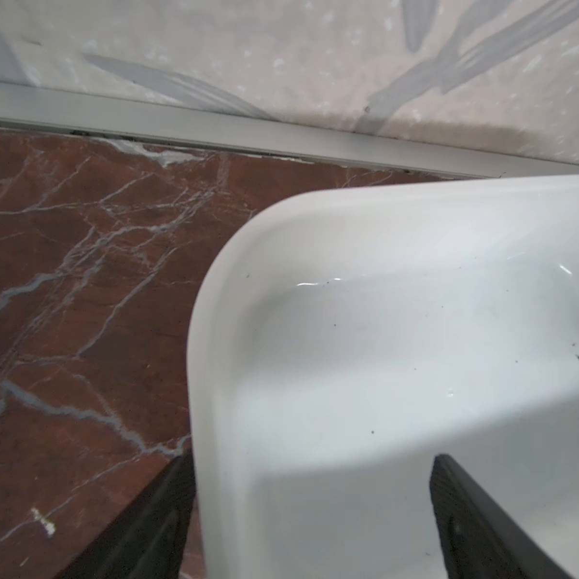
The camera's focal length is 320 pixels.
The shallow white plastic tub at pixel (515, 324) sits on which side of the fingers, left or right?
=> Right
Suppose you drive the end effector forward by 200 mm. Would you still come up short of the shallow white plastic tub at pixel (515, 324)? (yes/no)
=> No
